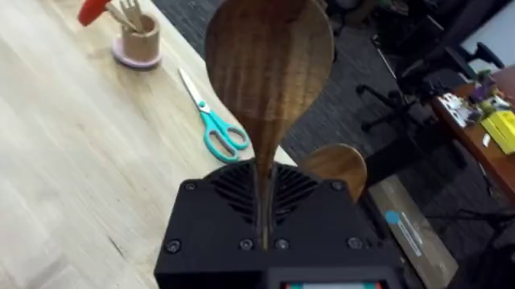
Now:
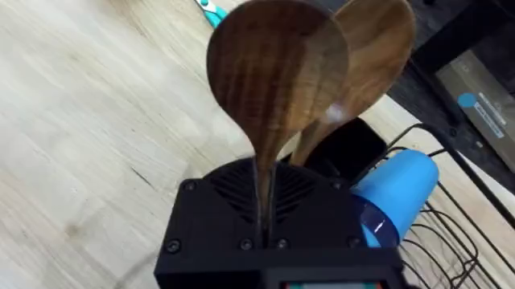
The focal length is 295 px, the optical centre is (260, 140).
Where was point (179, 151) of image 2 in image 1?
[156, 226]
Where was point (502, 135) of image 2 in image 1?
[420, 253]
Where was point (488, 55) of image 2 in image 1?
[408, 181]
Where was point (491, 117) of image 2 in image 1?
[411, 235]
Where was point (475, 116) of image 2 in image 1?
[398, 232]
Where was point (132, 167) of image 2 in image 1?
[109, 235]
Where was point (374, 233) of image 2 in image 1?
out of view
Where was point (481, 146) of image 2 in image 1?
[403, 261]
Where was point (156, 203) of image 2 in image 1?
[124, 274]
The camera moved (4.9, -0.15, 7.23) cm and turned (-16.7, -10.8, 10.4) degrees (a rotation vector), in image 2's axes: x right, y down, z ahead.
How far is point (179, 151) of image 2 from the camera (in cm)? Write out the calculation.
Same point in image 1: (156, 226)
Lens distortion: small
Corrected for the turn = (156, 226) rotated by (16.7, 10.8, -10.4) degrees = (227, 147)
Disparity in x = 227 - 179 = 48 px
Pixels from centre = 227 - 260 = -33 px
Depth = (focal length * move right - pixels from centre * move ahead) / disparity = (295 * 4.9 - (-33) * 7.23) / 48 = (1445.5 - (-238.59)) / 48 = 1684.09 / 48 = 35.1 cm
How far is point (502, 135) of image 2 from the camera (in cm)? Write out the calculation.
Same point in image 1: (420, 253)
Lens distortion: small
Corrected for the turn = (420, 253) rotated by (16.7, 10.8, -10.4) degrees = (501, 133)
Disparity in y = 133 - 135 = -2 px, too small to triangulate
Estimated depth ~ 150.6 cm
